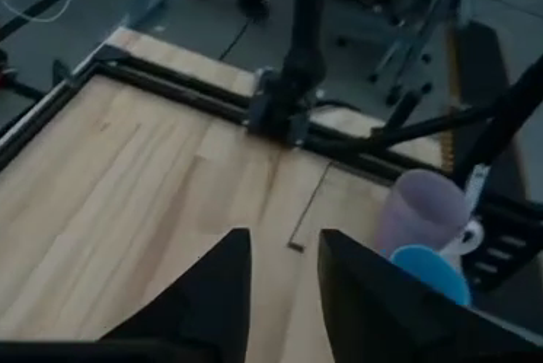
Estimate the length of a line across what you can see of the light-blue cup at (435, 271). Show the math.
True size ≈ 7.3 cm
Opposite edges: (399, 248), (469, 293)
Size in pixels = √((469 - 399)² + (293 - 248)²) = 83 px
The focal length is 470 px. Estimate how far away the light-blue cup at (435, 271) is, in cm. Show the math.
Distance from the camera = focal length · true size / size in pixels = 470 · 7.3 / 83 = 41.3 cm
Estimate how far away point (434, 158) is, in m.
0.984
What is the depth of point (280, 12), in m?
3.269
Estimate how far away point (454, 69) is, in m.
3.133
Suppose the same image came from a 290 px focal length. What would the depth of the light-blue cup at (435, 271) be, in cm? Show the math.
Distance from the camera = focal length · true size / size in pixels = 290 · 7.3 / 83 = 25.5 cm
